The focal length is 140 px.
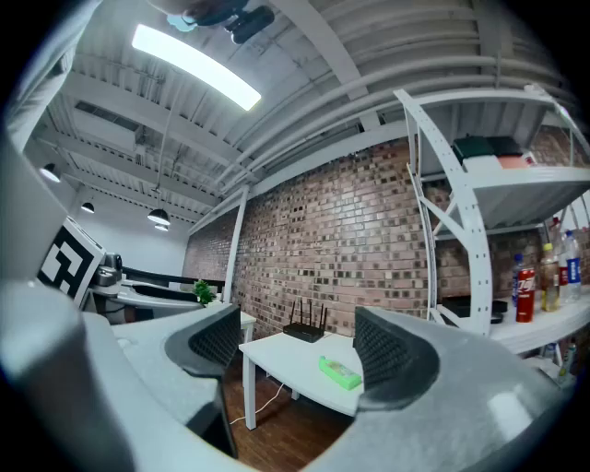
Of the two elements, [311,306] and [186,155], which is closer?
[311,306]

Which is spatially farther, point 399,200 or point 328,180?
point 328,180

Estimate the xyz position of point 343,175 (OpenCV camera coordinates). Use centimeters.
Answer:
(44.3, -55.3, 122.9)

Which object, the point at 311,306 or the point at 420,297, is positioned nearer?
the point at 420,297

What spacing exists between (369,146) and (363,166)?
0.25m

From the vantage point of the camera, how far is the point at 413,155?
0.66 metres

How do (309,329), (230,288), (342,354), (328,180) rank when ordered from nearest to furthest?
1. (342,354)
2. (309,329)
3. (328,180)
4. (230,288)

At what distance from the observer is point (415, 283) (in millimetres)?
673

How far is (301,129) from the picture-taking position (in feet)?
4.00

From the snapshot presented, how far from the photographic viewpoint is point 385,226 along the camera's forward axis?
89.0cm

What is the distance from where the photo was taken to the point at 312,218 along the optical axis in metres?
1.31

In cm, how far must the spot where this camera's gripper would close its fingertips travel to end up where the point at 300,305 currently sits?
116.4

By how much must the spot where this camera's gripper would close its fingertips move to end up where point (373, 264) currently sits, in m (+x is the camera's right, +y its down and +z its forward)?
(0.536, 0.155, 0.768)

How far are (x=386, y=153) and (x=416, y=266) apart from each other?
96.5 centimetres

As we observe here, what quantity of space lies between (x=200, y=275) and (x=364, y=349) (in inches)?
153.39

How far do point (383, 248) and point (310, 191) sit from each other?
911mm

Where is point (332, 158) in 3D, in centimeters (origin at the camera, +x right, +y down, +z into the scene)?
(38.1, -81.0, 135.8)

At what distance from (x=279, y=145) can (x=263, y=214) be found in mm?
899

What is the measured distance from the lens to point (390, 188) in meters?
0.93

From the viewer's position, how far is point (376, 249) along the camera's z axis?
891 mm

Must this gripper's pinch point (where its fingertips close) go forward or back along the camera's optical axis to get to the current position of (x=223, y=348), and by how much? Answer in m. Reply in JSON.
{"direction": "back", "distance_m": 0.046}

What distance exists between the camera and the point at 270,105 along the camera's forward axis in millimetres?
1288

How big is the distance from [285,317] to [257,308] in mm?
422

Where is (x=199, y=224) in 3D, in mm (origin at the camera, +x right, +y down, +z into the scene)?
(-3093, -298, 3914)

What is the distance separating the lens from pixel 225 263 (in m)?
2.23

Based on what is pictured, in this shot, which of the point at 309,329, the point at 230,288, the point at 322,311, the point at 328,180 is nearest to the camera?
the point at 309,329

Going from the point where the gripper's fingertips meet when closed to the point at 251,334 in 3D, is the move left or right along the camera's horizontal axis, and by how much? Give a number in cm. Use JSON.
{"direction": "left", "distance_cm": 38.5}
